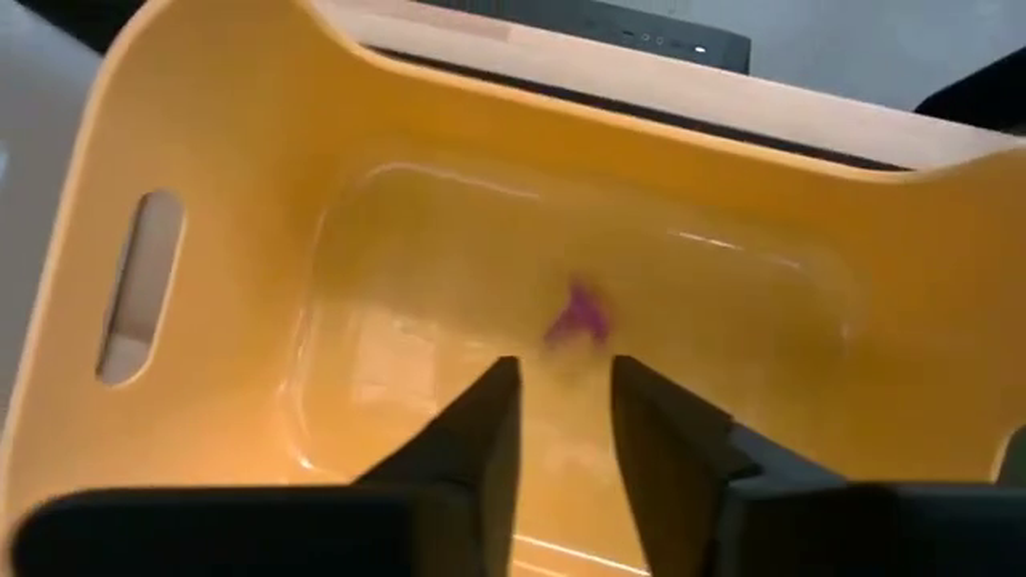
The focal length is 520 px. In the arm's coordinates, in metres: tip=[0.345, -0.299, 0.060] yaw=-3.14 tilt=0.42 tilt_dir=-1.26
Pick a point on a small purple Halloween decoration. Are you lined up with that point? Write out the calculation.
Small purple Halloween decoration: pixel (576, 313)
Spot straight below the gripper: (581, 352)
Error right in the image ≈ -0.002 m
Error up in the image ≈ 0.012 m
Image right, in the arm's axes = (cos(yaw), sin(yaw)) = (cos(-3.14), sin(-3.14)) = (-1.000, -0.002)
Image up, in the arm's axes = (-sin(yaw), cos(yaw)) = (0.002, -1.000)
Move = error right * image right + error up * image up = -0.002 * (-1.000, -0.002) + 0.012 * (0.002, -1.000) = (0.002, -0.012) m
Goal = tip + move = (0.345, -0.299) + (0.002, -0.012) = (0.347, -0.311) m
Distance to move = sqrt(0.002^2 + (-0.012)^2) = 0.012 m
Lined up (within 0.02 m)? 0.012 < 0.02, so yes
